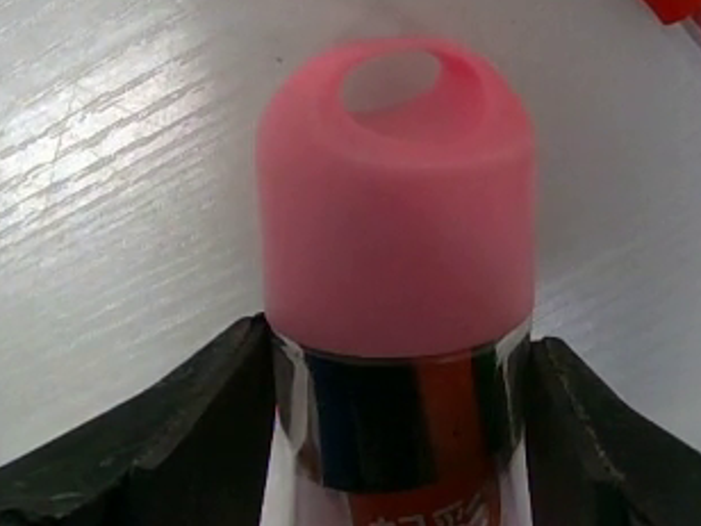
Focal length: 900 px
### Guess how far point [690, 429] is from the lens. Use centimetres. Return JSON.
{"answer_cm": 17.5}

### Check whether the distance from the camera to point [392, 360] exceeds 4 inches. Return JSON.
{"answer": true}

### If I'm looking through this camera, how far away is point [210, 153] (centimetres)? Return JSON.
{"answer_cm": 15.6}

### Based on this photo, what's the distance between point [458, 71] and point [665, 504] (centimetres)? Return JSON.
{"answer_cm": 9.1}

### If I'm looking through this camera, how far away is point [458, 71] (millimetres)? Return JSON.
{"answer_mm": 148}

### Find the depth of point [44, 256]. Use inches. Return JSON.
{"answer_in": 6.4}

